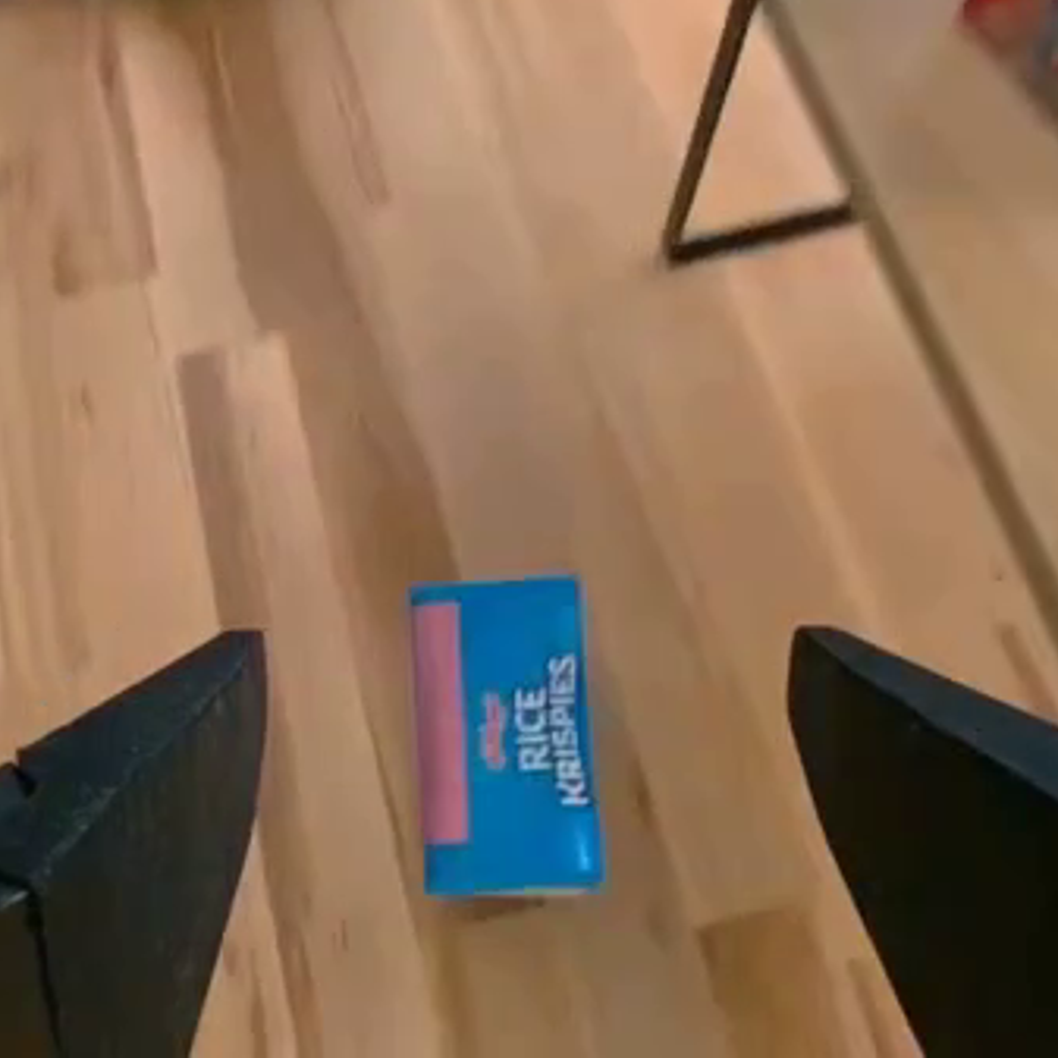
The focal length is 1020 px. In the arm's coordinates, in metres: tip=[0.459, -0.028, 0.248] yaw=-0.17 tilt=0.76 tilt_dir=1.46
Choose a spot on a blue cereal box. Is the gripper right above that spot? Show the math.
Blue cereal box: at (497, 632)
Spot straight below the gripper: (523, 801)
Offset right in the picture ≈ -0.004 m
Offset up in the picture ≈ 0.038 m
Picture right, in the arm's axes = (cos(yaw), sin(yaw)) = (cos(-0.17), sin(-0.17)) = (0.986, -0.169)
Picture up, in the arm's axes = (-sin(yaw), cos(yaw)) = (0.169, 0.986)
Move = offset right × picture right + offset up × picture up = -0.004 × (0.986, -0.169) + 0.038 × (0.169, 0.986) = (0.002, 0.038) m
Target = tip + move = (0.459, -0.028) + (0.002, 0.038) = (0.461, 0.010) m
Length of the move = √(0.002² + 0.038²) = 0.038 m
Lined up (within 0.02 m)? 0.038 ≥ 0.02, so no
